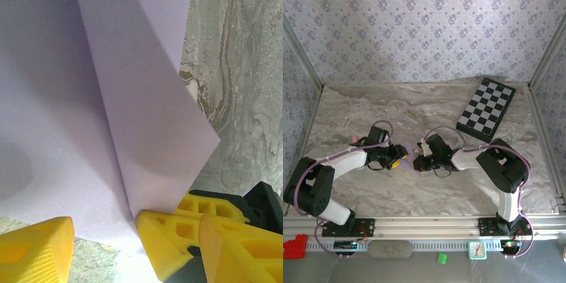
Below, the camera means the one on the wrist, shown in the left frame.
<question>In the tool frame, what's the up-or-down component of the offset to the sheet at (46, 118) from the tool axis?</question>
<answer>Shift 4.0 cm up to line up.</answer>
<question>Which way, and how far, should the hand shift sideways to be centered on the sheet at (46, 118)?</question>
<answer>3.6 cm to the left or so.</answer>
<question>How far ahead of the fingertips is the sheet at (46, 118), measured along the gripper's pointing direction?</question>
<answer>I'd say 2.0 cm.</answer>
